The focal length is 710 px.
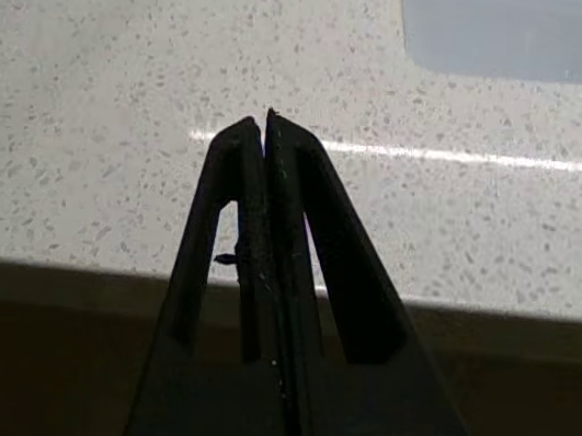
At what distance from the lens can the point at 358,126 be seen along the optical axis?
330 mm

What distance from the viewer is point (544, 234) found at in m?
0.303

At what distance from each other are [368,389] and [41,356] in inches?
13.61

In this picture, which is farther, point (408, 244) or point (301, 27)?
point (301, 27)

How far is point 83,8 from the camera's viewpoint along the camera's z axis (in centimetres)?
36.5

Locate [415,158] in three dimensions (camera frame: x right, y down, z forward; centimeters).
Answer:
(5.3, -2.7, 32.1)

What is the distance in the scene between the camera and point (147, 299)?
0.967ft

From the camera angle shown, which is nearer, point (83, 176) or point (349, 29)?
point (83, 176)

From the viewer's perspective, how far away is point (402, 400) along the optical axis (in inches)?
3.25

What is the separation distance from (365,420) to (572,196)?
261mm

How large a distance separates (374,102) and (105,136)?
0.413 feet

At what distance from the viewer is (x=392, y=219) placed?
30.2cm

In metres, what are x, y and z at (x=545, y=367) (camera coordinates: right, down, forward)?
(0.109, 0.065, 0.331)

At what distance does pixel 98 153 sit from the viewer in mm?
311

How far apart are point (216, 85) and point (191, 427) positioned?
277mm

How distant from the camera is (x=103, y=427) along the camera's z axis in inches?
18.56

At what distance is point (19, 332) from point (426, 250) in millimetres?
217

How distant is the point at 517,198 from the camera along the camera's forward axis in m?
0.312

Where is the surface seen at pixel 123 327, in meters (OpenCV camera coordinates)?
(-0.084, 0.054, 0.349)

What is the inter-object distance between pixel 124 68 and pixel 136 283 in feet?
0.384

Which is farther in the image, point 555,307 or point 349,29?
point 349,29
